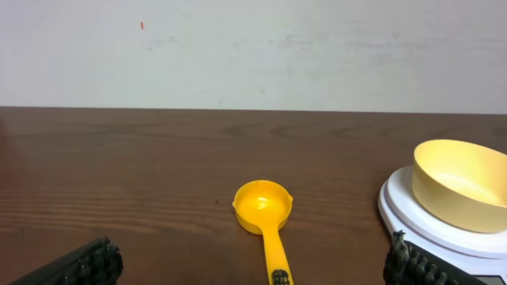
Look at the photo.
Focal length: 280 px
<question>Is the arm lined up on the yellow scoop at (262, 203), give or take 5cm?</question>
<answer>No</answer>
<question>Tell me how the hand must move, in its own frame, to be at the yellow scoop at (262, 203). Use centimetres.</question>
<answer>Move the gripper 0.9cm to the right, 13.4cm down and 21.8cm forward.</answer>
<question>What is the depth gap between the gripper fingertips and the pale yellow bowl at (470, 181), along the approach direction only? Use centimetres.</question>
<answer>21.2cm more.</answer>
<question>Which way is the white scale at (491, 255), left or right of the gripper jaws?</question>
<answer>Confirmed: right.</answer>
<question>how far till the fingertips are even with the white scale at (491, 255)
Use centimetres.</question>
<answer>12.3cm or so.</answer>
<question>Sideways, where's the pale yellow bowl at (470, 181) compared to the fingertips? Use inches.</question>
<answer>About 10.0in to the right, I think.</answer>
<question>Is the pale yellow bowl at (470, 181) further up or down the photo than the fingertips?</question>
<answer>The pale yellow bowl at (470, 181) is further up in the photo.</answer>
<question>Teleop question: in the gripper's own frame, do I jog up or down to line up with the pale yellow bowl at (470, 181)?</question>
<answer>Go down.</answer>
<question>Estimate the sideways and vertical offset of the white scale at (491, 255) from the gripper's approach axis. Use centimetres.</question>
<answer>The sideways and vertical offset from the gripper's axis to the white scale at (491, 255) is 22.1cm to the right and 12.5cm down.</answer>
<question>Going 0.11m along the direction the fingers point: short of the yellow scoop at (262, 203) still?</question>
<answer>Yes</answer>
